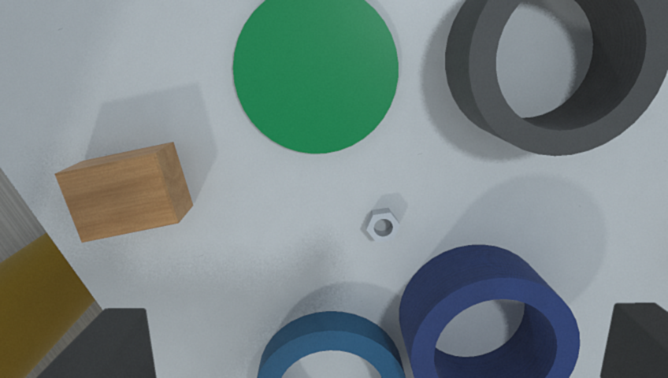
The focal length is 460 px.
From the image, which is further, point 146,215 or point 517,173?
point 517,173

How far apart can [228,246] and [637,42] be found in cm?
26.6

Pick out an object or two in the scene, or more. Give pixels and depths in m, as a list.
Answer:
- block (125,192): 0.262 m
- coaster (315,72): 0.275 m
- nut (385,233): 0.304 m

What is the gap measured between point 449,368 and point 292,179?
0.560ft

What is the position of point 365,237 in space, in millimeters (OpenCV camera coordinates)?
(22, 33, 311)

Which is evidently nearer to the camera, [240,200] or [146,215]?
[146,215]

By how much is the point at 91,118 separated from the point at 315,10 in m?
0.152

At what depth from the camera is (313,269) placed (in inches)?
12.48

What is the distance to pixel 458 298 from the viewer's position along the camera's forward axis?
27.2 centimetres

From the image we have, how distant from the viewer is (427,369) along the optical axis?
28.6 cm

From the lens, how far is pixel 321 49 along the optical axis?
27.1 centimetres

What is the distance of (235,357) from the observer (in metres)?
0.336

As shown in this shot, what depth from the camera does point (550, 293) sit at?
27.2 centimetres

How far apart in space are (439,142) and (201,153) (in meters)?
0.152

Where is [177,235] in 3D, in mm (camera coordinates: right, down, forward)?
(-104, 31, 307)

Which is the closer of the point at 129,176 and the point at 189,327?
the point at 129,176

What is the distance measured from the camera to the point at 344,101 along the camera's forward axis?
28.0 centimetres

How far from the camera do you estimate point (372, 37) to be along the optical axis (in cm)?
27.0
